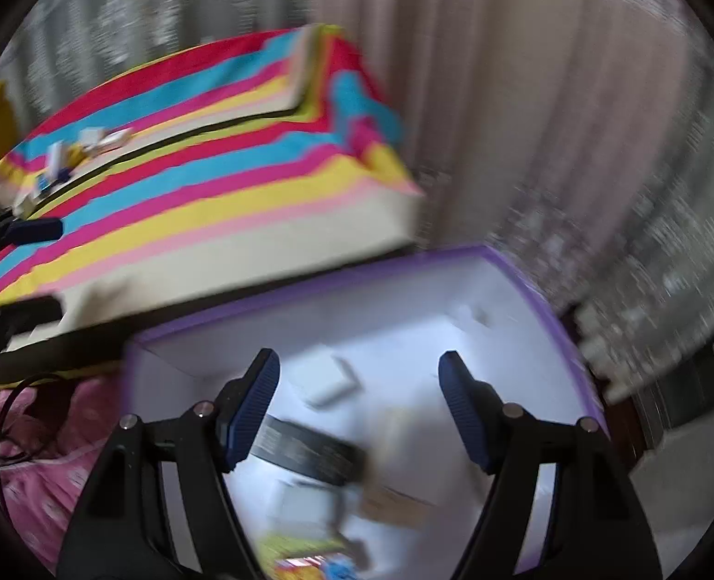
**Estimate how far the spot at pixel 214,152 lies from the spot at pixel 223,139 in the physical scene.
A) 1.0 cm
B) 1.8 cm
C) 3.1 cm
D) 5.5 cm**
D

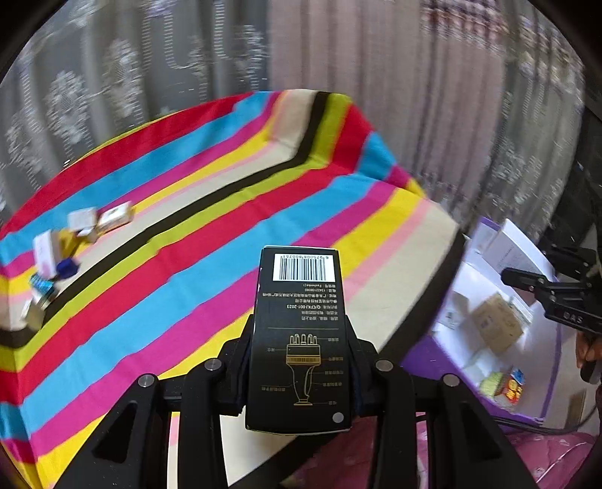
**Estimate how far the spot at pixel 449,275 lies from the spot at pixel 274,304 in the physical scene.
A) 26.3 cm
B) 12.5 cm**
A

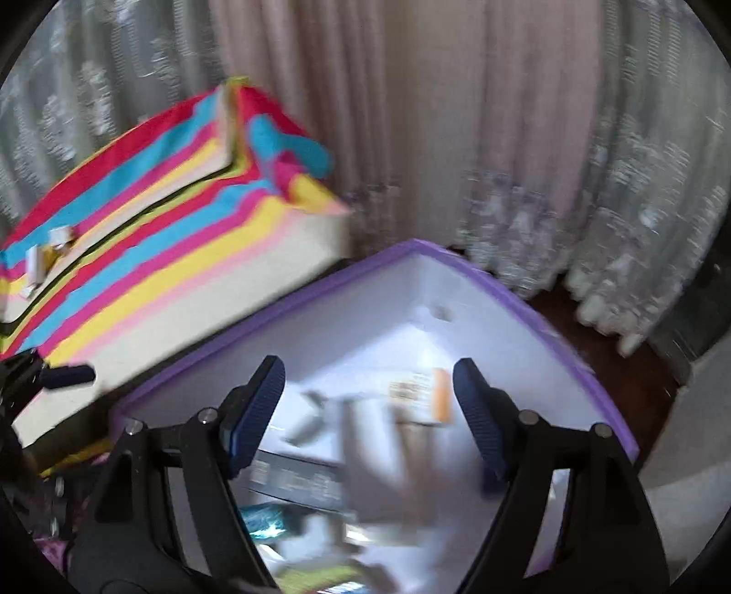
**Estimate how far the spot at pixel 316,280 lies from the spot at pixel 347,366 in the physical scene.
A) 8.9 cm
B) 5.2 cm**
A

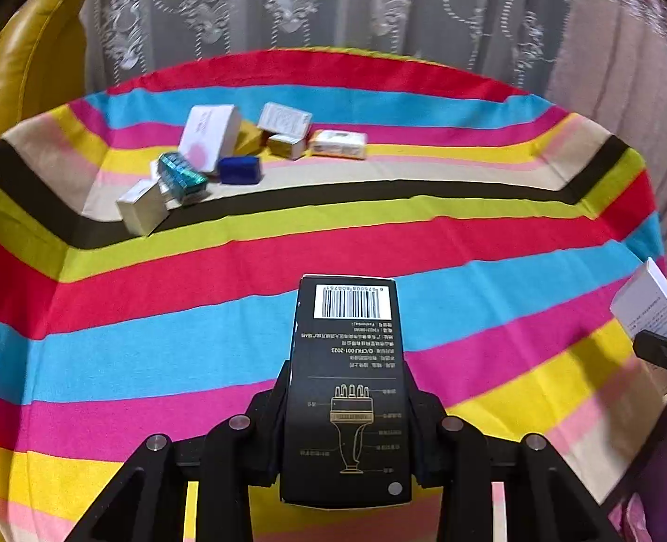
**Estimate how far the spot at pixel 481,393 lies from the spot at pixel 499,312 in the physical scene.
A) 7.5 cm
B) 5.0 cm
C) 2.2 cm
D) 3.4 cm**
A

